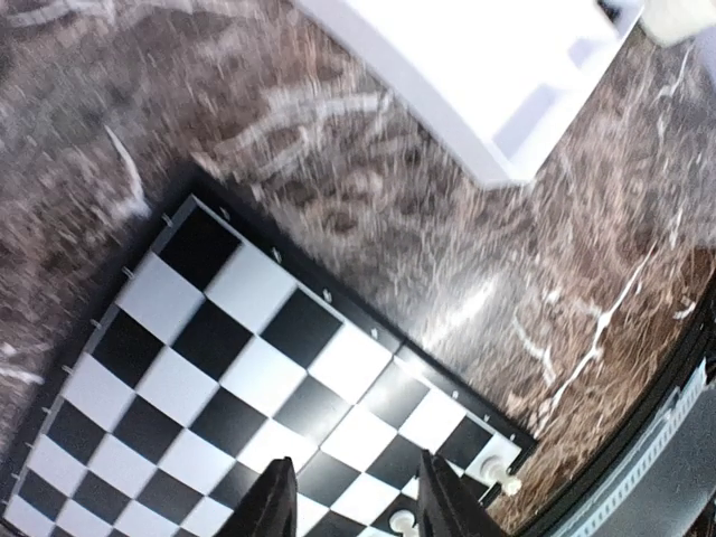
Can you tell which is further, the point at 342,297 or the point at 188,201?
the point at 342,297

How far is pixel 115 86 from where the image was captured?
0.166 metres

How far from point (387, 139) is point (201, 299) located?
0.129 meters

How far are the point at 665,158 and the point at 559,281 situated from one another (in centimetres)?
19.8

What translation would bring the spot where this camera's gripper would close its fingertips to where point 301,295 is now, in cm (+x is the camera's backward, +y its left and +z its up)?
(-9.1, 2.5, 4.2)

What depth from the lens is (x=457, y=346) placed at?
0.738ft

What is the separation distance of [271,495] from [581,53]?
0.337 metres

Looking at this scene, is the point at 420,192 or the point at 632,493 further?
the point at 632,493

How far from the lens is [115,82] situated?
0.165 m

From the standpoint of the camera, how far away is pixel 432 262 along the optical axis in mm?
217

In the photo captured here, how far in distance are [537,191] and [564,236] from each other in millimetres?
40

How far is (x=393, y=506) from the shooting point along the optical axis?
0.206 metres

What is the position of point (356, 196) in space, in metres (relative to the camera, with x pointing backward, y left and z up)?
(-0.203, -0.004, 0.039)

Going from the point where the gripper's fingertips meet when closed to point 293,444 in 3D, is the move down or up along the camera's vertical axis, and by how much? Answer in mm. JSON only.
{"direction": "down", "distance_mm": 38}

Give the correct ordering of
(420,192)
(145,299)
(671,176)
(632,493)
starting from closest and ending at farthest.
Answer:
(145,299), (420,192), (671,176), (632,493)

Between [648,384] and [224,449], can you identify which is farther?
[648,384]

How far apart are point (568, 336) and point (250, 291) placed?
22.5cm

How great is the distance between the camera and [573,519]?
27.4 cm

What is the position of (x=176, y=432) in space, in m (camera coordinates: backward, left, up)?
(-0.172, 0.088, -0.083)

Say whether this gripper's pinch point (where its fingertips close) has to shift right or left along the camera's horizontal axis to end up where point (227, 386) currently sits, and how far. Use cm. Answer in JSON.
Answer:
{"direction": "left", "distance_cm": 6.2}

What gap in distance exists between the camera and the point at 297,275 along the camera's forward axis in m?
0.182

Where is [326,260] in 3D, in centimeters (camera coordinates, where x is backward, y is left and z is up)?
(-20.1, 1.2, 0.5)

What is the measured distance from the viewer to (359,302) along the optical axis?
0.192 m

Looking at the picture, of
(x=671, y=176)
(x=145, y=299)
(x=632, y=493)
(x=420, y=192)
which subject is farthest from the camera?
(x=632, y=493)

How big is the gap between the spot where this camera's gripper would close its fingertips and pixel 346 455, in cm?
11.4

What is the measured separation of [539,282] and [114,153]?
270 millimetres

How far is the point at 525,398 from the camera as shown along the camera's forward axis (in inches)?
9.58
